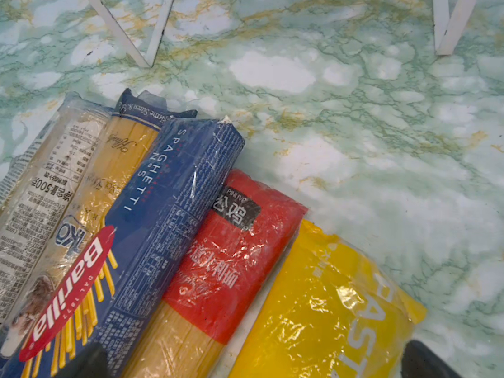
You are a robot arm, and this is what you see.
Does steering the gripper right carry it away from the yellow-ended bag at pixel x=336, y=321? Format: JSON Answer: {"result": false}
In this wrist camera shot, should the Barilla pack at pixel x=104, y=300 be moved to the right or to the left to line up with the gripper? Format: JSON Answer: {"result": "right"}
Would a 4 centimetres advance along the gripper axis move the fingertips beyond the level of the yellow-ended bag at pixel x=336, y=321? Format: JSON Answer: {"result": false}
